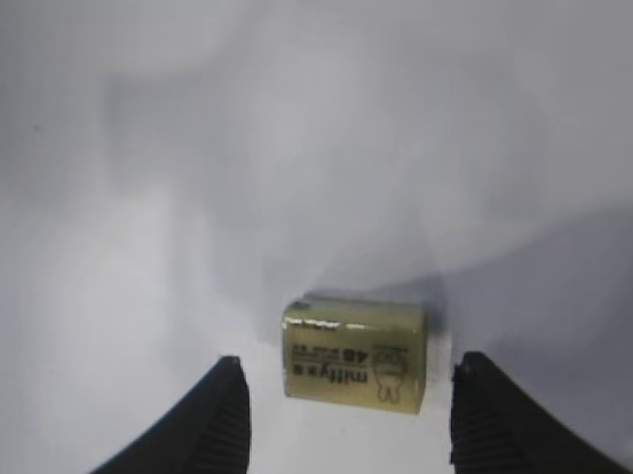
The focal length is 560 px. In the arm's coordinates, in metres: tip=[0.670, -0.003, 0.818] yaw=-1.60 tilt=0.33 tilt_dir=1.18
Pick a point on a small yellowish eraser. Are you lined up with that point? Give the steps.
Small yellowish eraser: pixel (356, 356)
Going straight down, the gripper lands at: (345, 370)
Error right in the image ≈ 0.004 m
Error up in the image ≈ 0.007 m
Image right, in the arm's axes = (cos(yaw), sin(yaw)) = (cos(-1.60), sin(-1.60)) = (-0.029, -1.000)
Image up, in the arm's axes = (-sin(yaw), cos(yaw)) = (1.000, -0.029)
Move = error right × image right + error up × image up = 0.004 × (-0.029, -1.000) + 0.007 × (1.000, -0.029) = (0.007, -0.004) m
Goal = tip + move = (0.670, -0.003) + (0.007, -0.004) = (0.677, -0.007) m
Distance to move = √(0.007² + (-0.004)²) = 0.008 m
Lined up (within 0.02 m)? 0.008 < 0.02, so yes
